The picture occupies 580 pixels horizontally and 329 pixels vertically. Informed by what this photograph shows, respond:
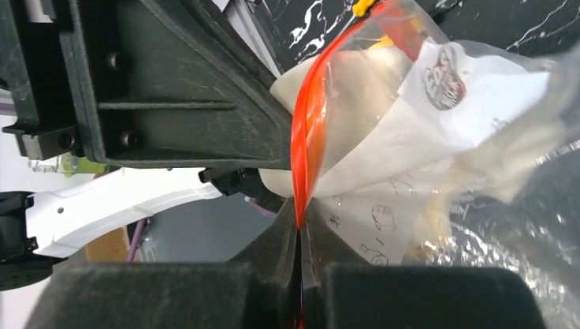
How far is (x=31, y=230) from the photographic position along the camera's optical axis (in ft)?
1.205

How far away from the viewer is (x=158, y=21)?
12.1cm

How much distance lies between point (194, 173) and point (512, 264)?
0.319 meters

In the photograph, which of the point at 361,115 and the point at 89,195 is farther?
the point at 89,195

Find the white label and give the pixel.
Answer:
(481, 104)

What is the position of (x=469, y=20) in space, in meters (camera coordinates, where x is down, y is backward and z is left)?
(-0.141, -0.323, -0.176)

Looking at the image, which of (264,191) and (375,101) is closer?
(375,101)

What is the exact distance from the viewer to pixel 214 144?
135 mm

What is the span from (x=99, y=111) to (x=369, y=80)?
3.88 inches

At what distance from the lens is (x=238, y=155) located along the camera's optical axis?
0.134 metres

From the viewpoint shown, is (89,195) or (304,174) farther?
(89,195)

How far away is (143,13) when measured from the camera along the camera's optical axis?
12.1 cm

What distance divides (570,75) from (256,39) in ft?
1.404

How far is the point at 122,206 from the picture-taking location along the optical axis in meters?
0.367

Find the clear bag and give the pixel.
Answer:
(568, 203)

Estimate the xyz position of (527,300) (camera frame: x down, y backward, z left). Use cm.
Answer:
(1.3, -3.1, -2.3)

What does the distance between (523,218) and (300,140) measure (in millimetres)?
268

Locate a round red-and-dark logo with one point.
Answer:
(444, 84)

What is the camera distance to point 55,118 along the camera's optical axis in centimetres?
12.6

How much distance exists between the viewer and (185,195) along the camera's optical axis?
0.377 m
